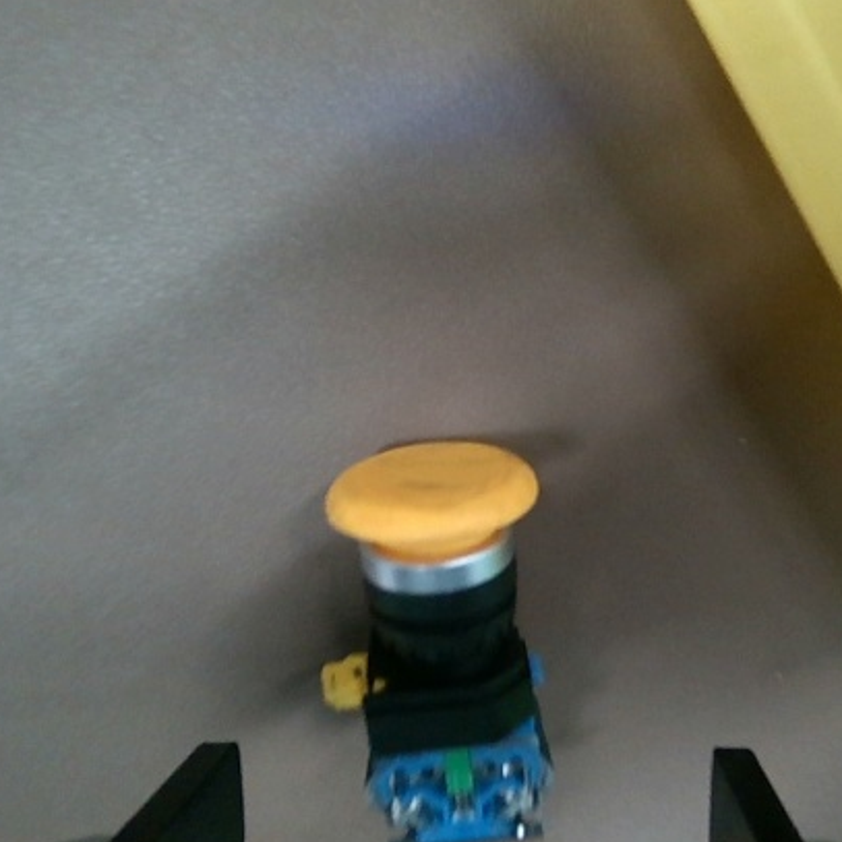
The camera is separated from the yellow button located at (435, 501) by 14 centimeters.
